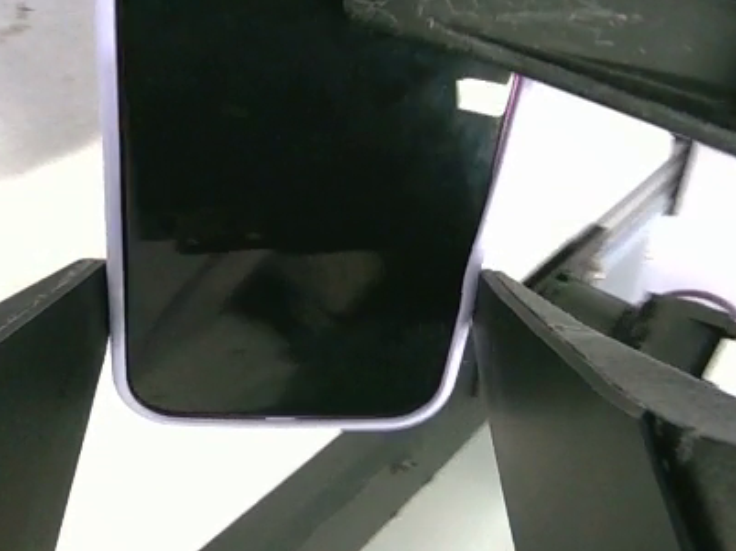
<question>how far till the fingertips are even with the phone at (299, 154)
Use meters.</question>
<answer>0.005 meters or so.</answer>
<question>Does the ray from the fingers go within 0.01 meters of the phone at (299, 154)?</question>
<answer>no</answer>
